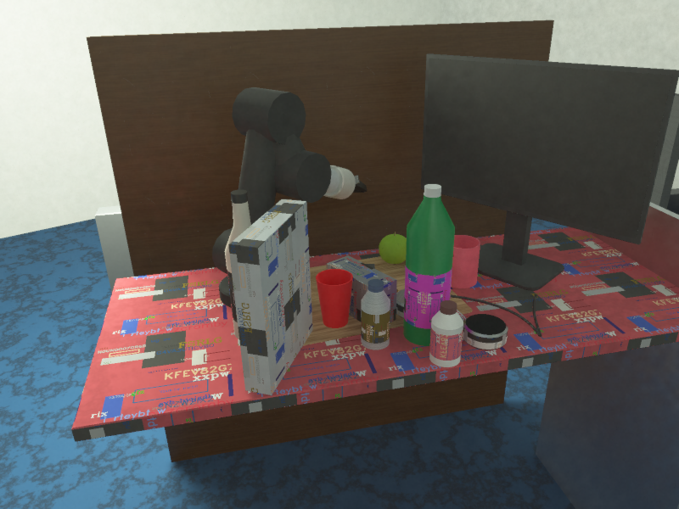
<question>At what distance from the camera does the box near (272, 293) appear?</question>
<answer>0.917 m</answer>
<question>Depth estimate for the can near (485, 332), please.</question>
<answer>1.064 m</answer>
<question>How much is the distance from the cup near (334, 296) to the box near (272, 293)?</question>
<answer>0.217 m</answer>
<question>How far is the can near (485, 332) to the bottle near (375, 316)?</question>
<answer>0.213 m</answer>
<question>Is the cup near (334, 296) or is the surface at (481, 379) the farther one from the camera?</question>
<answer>the surface at (481, 379)</answer>
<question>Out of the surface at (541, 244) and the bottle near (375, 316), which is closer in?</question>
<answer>the bottle near (375, 316)</answer>
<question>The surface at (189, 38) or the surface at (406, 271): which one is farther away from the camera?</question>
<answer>the surface at (189, 38)</answer>
